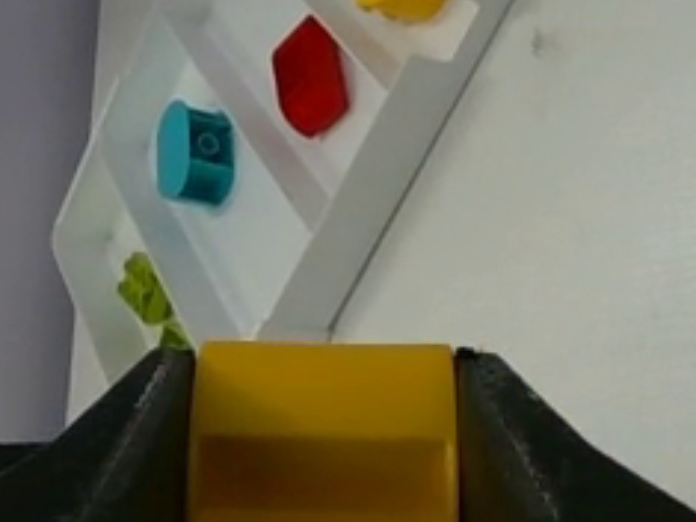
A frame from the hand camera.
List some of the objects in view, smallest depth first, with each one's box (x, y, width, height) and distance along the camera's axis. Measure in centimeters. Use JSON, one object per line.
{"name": "red toy block", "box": [272, 18, 77, 118], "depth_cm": 60.7}
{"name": "blue toy block", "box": [157, 101, 77, 107], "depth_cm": 68.2}
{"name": "green toy piece", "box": [118, 252, 54, 74], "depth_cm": 73.5}

